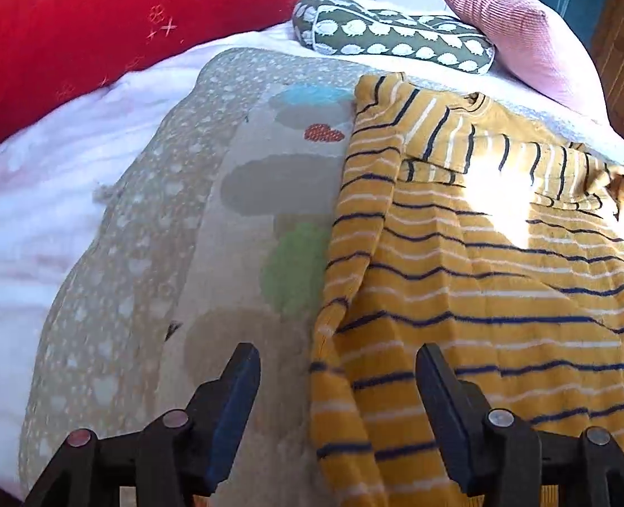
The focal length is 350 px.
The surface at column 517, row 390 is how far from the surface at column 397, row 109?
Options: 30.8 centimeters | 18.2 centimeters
30.8 centimeters
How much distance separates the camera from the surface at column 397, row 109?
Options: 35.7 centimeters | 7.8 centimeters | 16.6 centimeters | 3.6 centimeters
35.7 centimeters
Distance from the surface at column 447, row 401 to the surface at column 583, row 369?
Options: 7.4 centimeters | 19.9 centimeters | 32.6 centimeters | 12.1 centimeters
19.9 centimeters
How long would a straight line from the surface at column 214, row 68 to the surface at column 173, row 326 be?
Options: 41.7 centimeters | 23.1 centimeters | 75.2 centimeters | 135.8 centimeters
41.7 centimeters
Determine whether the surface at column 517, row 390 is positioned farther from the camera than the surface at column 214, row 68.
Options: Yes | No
No
